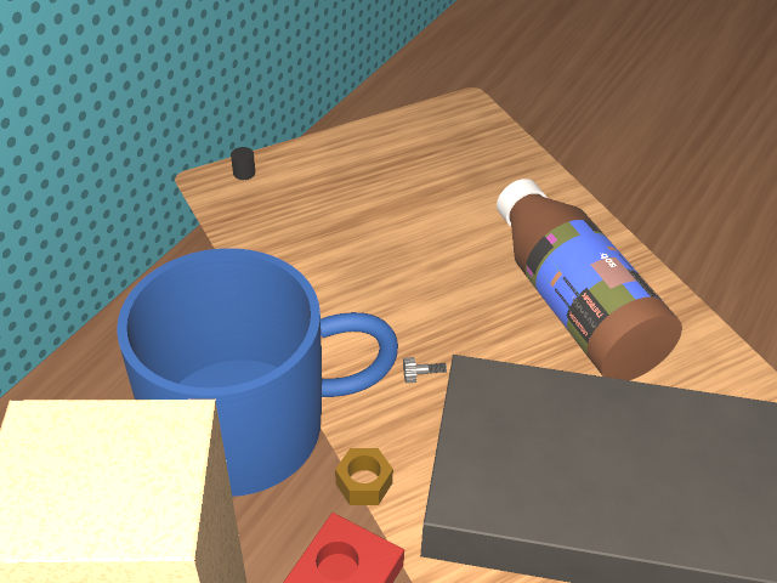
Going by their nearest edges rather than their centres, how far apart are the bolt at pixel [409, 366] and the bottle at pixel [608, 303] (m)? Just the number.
0.073
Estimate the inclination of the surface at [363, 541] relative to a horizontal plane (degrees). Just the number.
0
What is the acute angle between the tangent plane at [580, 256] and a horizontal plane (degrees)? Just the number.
20
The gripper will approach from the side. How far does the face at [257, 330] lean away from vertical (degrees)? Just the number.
2
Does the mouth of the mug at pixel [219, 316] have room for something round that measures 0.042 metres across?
yes
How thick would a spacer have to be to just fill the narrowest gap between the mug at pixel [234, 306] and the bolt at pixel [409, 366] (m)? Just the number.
0.023
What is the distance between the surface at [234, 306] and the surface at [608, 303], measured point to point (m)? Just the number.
0.204
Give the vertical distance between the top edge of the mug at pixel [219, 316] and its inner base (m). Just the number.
0.082
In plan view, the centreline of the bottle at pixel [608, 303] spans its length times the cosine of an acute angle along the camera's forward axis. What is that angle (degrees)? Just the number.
25
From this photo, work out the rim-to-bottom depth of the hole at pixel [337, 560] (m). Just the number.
0.012
